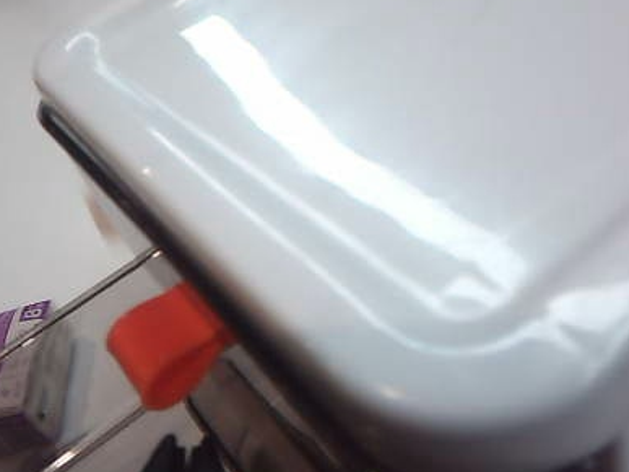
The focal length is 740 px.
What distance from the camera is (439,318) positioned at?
0.246ft

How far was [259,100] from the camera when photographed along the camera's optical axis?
0.370 feet

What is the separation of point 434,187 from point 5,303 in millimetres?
304

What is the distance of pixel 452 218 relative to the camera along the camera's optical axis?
0.08 m

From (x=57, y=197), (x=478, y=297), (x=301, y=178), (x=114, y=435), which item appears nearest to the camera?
(x=478, y=297)

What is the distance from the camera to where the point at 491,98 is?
0.10m

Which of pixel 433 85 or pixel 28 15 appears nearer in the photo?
pixel 433 85

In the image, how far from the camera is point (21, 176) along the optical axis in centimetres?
42.2

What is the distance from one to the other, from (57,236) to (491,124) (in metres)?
0.32

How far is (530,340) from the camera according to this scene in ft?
0.23

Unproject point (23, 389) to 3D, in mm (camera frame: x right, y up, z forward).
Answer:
(-104, -55, 262)

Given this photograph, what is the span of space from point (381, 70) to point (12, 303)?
0.933ft

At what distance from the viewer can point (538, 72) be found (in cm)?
9.9

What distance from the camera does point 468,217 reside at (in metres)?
0.08

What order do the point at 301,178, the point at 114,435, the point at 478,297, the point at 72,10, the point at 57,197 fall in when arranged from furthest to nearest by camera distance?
the point at 72,10 > the point at 57,197 > the point at 114,435 > the point at 301,178 > the point at 478,297

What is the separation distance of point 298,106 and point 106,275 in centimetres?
25.2

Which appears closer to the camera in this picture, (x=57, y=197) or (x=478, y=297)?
(x=478, y=297)

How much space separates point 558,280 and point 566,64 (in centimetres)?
3.8

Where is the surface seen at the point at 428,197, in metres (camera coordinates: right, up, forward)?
(0.013, 0.005, 0.087)

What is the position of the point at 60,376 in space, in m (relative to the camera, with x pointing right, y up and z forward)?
(-0.099, -0.055, 0.288)

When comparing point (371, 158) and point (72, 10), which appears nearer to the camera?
point (371, 158)

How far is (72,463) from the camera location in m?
0.27
